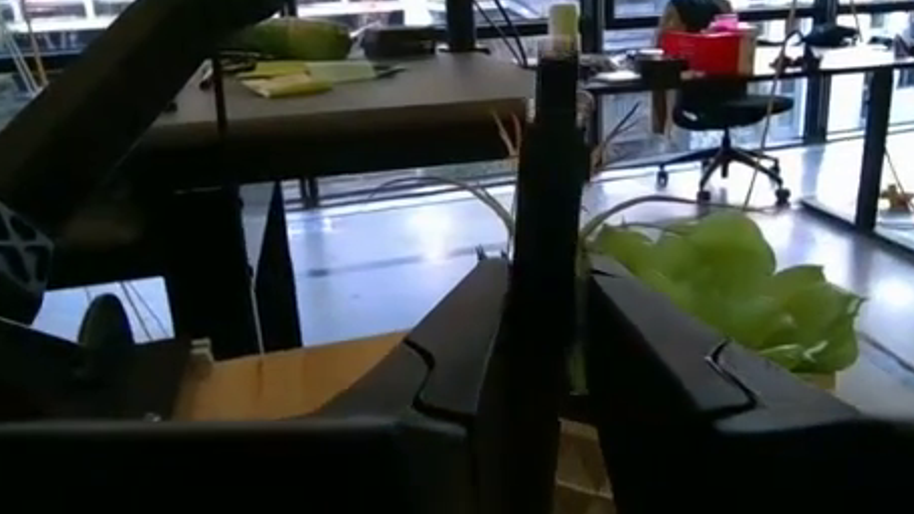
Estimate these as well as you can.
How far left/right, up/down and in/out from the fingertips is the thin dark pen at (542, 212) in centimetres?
left 0.3 cm, up 1.4 cm, back 0.2 cm

